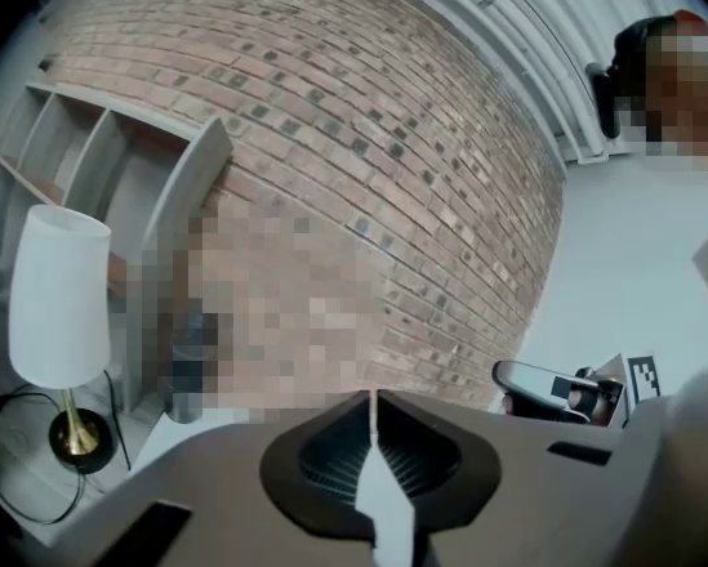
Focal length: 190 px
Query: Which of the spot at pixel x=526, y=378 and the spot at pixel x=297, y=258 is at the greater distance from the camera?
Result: The spot at pixel x=297, y=258.
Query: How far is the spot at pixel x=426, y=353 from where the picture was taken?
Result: About 58.6cm.
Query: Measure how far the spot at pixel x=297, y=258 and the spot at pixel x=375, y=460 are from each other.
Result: About 61.4cm.
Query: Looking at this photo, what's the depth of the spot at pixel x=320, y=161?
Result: About 42.2cm.
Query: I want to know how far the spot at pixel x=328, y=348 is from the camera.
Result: About 48.5cm.
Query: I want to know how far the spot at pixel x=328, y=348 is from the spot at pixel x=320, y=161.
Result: About 45.8cm.
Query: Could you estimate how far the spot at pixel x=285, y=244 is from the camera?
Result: About 42.7cm.
